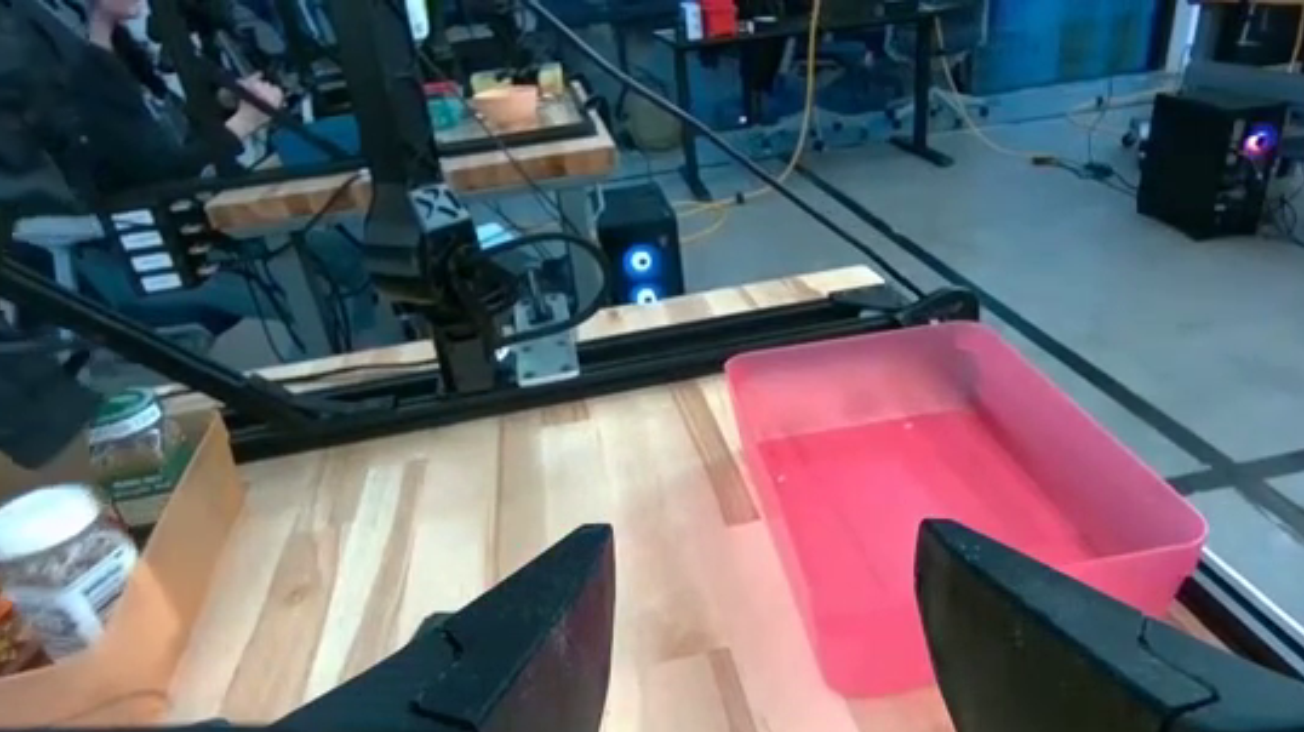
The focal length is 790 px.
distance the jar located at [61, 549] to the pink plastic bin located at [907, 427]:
523 mm
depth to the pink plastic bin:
603 mm
